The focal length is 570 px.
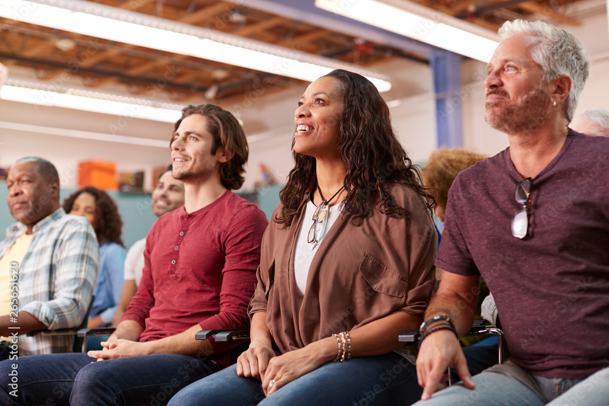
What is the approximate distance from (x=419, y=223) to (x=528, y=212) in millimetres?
379

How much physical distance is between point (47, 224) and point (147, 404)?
1.24m

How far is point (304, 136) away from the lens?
1.89 m

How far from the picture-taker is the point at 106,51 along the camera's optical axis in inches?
329

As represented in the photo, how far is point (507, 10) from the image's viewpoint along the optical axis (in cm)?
715

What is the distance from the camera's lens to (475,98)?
310 inches

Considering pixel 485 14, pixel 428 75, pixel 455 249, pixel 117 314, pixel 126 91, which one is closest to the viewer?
pixel 455 249

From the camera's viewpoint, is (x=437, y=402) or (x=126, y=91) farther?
(x=126, y=91)

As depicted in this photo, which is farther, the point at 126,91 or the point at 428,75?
the point at 126,91

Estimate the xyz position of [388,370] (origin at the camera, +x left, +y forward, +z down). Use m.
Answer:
(-0.24, 1.64, 0.48)

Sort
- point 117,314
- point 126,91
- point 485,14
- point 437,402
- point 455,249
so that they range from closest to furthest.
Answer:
point 437,402
point 455,249
point 117,314
point 485,14
point 126,91

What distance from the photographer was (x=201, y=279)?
85.3 inches

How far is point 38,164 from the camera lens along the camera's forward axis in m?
2.74

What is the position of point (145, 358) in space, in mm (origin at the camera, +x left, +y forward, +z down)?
(524, 1884, 515)

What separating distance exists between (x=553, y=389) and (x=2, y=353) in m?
2.13

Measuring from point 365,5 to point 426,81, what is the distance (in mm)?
4150

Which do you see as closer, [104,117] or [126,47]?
[126,47]

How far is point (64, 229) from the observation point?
8.66 ft

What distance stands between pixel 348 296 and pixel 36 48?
8.06 m

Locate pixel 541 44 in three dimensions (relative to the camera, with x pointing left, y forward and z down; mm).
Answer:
(-617, 1488, -413)

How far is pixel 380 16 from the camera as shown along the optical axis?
15.8 feet

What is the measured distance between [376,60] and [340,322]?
775 centimetres

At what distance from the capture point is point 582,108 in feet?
20.6
